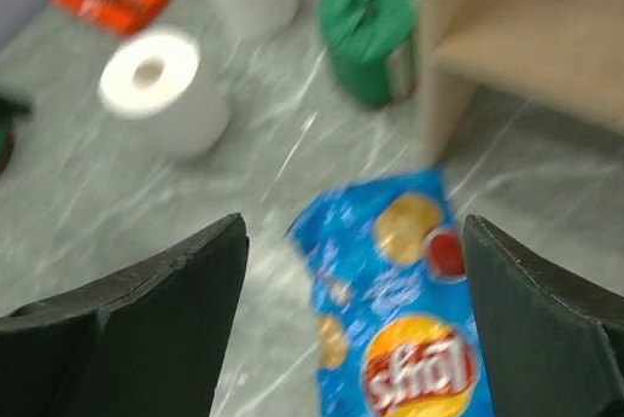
Q1. Along the tool's pointing axis, how far past the tip is the blue chip bag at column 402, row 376? Use cm.
A1. About 4.5 cm

Q2. How far away does the green-wrapped paper towel roll at column 367, row 16 sit from the point where this was shot? Use cm.
A2. About 50.1 cm

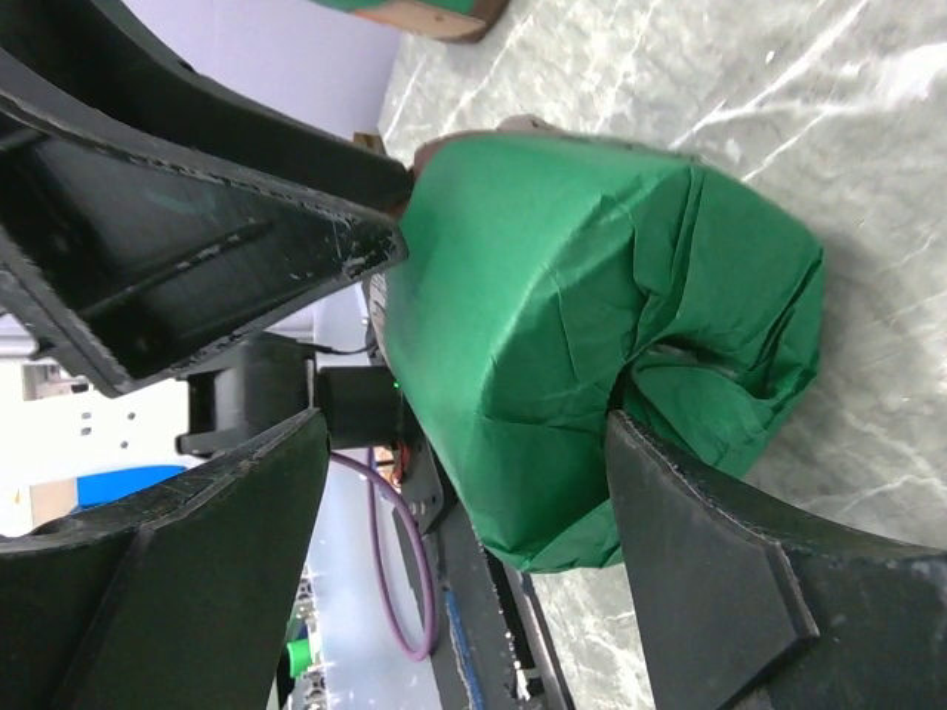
Q3. Along the tool's pointing axis, how far past the tip is the green wrapping at column 573, row 262? Use cm.
A3. About 1.3 cm

